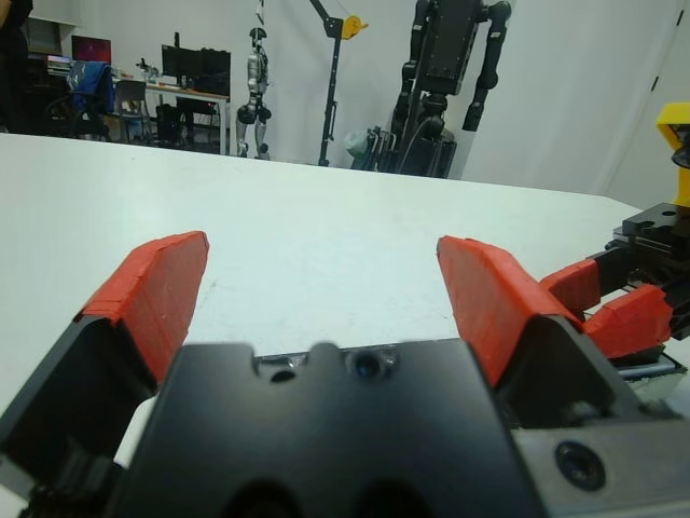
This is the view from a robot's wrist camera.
Question: How much farther away does the point at <189, 43> sit than the point at <256, 105>? Measure in meters.
Answer: 0.56 m

Question: In three-dimensional space, how far apart are the point at <256, 105> and the point at <189, 43>? Measure in meters.
Answer: 1.23 m

